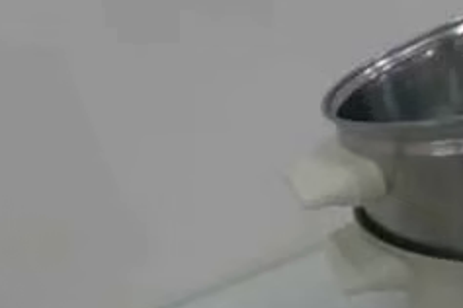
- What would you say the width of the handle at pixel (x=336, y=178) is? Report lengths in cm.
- 4.4 cm or so.
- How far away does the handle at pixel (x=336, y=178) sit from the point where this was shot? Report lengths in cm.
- Roughly 37.1 cm from the viewpoint.
